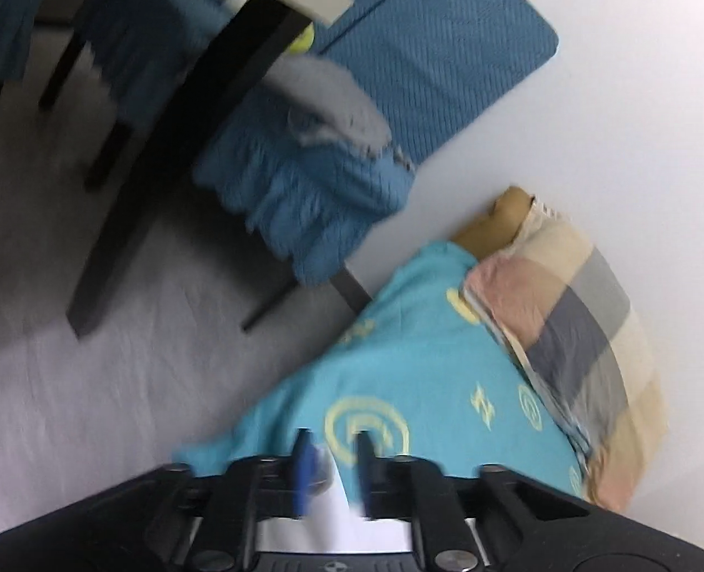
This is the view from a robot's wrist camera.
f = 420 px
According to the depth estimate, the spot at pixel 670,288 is 33.5 inches from the camera.
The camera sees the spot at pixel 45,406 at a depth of 18.4 inches.
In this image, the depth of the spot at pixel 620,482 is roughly 28.4 inches.
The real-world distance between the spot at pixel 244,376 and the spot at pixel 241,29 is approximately 25.2 inches.
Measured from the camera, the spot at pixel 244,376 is 31.0 inches away.
